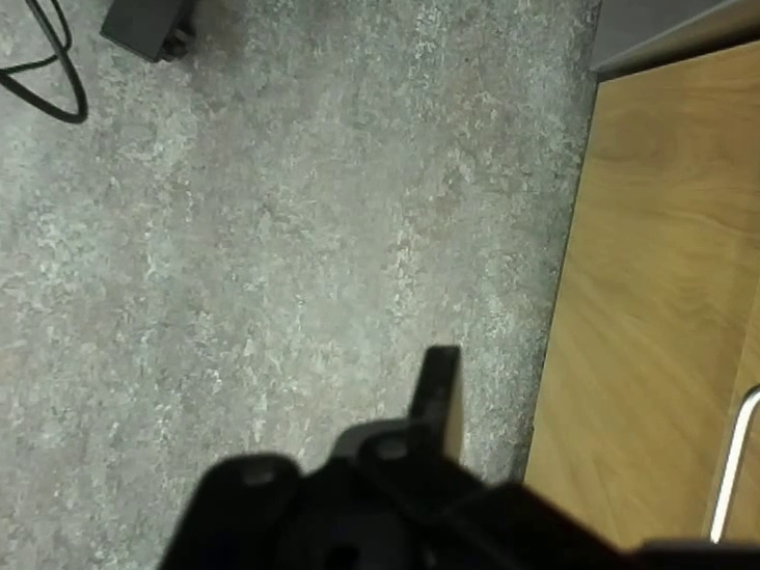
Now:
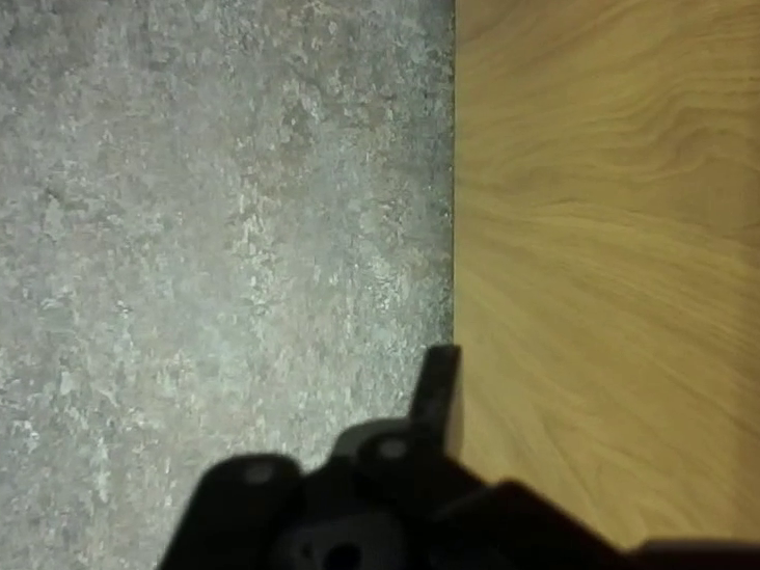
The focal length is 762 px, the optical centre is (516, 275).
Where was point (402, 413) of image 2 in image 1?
[488, 421]
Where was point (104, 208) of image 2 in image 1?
[300, 224]
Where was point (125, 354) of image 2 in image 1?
[293, 335]
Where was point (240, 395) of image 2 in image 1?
[370, 382]
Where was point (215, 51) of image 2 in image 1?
[403, 120]
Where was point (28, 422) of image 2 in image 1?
[217, 371]
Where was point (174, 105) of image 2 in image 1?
[365, 156]
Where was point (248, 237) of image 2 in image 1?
[399, 263]
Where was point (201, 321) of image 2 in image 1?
[352, 320]
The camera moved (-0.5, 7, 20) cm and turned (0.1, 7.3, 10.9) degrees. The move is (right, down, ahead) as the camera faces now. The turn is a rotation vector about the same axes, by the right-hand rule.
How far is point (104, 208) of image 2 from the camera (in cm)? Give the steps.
Match in image 1: (300, 224)
Lens distortion: small
Without the rotation = (300, 224) rotated by (-0.1, -7.3, -10.9) degrees = (185, 276)
Shift in x = 185 - 104 = 81 px
Pixels from centre = 185 - 516 = -331 px
Depth = (focal length · move right - pixels from centre · move ahead) / shift = (762 · (-0.5) - (-331) · 20) / 81 = (-381 - (-6620)) / 81 = 6239 / 81 = 77.0 cm
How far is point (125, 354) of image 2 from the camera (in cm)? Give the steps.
Match in image 1: (293, 335)
Lens distortion: small
Without the rotation = (293, 335) rotated by (-0.1, -7.3, -10.9) degrees = (200, 392)
Shift in x = 200 - 125 = 75 px
Pixels from centre = 200 - 516 = -316 px
Depth = (focal length · move right - pixels from centre · move ahead) / shift = (762 · (-0.5) - (-316) · 20) / 75 = (-381 - (-6320)) / 75 = 5939 / 75 = 79.2 cm
